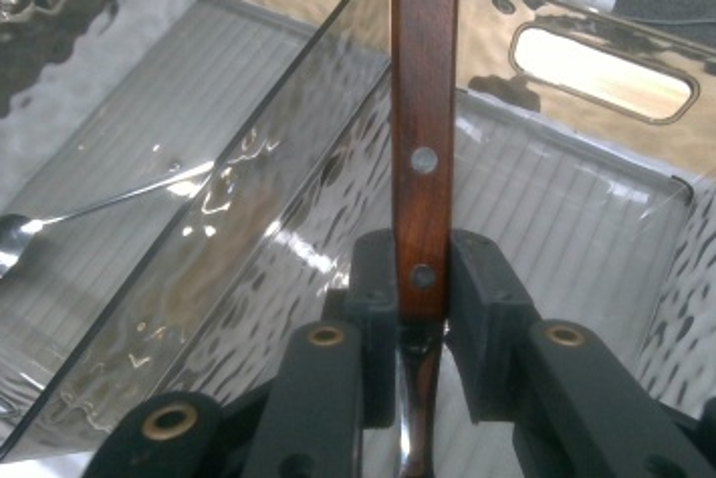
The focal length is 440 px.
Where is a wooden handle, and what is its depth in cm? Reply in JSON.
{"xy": [422, 71], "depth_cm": 8.3}
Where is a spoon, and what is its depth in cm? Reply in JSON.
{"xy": [5, 239], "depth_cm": 22.8}
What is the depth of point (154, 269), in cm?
15.3
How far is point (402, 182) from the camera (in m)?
0.084
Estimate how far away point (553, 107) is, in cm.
24.0
